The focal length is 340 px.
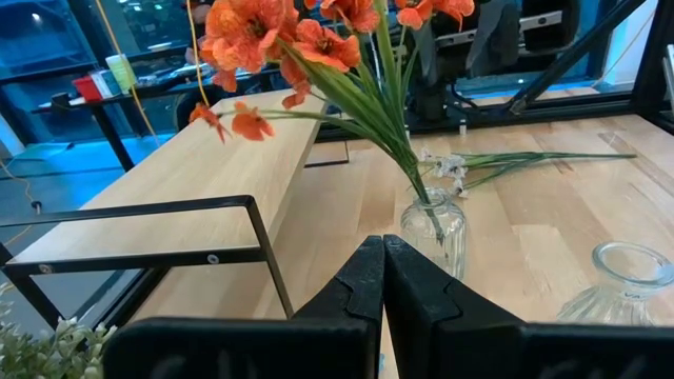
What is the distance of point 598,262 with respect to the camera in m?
0.204

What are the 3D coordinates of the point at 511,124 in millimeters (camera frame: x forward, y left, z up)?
(647, -327, 131)

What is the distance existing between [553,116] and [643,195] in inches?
10.10

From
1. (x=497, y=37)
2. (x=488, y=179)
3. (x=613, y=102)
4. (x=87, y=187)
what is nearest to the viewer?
(x=497, y=37)

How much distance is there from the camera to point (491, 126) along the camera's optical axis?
656 millimetres

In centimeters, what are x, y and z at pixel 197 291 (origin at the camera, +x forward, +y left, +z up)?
(40.8, 17.1, -11.8)

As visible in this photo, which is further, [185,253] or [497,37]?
[497,37]

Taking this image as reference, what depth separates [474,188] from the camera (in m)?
0.493

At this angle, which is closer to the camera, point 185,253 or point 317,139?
point 185,253

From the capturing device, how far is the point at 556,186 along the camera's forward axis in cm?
46.5

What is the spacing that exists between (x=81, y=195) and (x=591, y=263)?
3117mm

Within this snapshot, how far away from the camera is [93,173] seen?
289.5cm

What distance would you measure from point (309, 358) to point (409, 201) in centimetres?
47.2

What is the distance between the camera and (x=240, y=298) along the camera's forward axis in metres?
0.386

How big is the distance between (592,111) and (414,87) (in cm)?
32.6

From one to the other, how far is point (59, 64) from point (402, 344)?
13.481 feet

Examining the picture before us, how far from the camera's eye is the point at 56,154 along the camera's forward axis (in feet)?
11.421

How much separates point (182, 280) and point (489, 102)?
25.67 inches

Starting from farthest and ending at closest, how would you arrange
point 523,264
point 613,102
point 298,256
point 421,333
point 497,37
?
point 613,102
point 298,256
point 523,264
point 497,37
point 421,333

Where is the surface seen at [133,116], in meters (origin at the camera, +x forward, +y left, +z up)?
(2.876, 1.757, 0.655)

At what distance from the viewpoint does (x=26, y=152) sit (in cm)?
362.9

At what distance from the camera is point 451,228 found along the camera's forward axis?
0.311m

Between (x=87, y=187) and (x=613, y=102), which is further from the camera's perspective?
(x=87, y=187)
